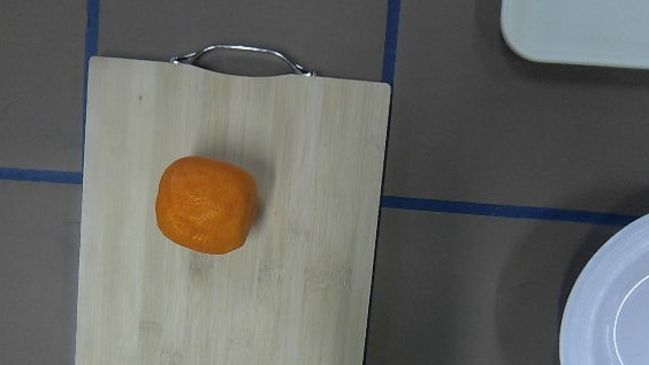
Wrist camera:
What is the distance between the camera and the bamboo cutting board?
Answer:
About 44.9 cm
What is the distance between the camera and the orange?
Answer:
About 36.9 cm
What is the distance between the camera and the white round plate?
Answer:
About 45.2 cm
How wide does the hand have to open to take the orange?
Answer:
About 7.1 cm
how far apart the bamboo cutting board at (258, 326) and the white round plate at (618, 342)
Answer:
About 30.6 cm
